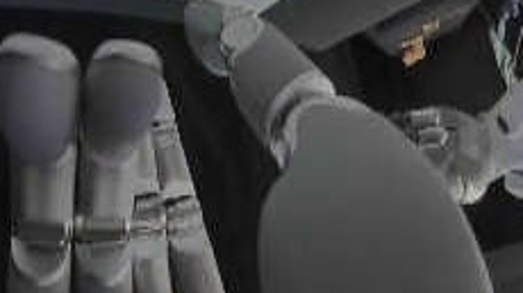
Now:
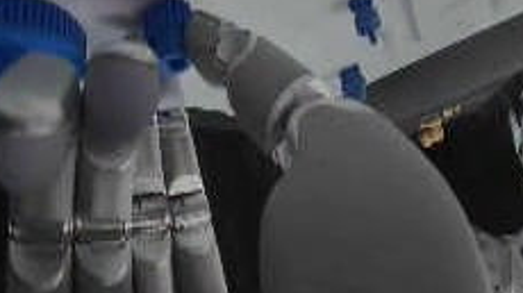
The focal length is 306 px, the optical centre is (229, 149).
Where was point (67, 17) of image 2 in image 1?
out of view
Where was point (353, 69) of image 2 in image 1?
out of view
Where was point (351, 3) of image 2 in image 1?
out of view
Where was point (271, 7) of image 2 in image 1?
out of view
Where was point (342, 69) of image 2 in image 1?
out of view
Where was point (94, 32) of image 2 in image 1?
out of view
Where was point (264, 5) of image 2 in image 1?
out of view
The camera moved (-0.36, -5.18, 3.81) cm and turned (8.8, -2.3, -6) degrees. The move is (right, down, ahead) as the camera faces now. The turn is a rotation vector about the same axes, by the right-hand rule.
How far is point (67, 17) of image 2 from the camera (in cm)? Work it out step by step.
Same point in image 1: out of view, so can't triangulate
Depth ≈ 10.5 cm
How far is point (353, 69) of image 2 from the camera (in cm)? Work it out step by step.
Same point in image 1: out of view, so can't triangulate
Depth ≈ 23.4 cm
